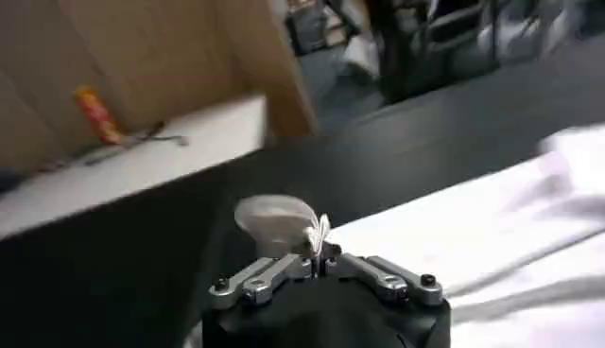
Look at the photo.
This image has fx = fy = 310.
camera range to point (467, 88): 22 inches
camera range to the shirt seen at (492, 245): 11 inches
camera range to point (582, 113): 15 inches
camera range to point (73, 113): 53 inches
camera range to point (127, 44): 47 inches
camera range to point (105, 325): 14 inches
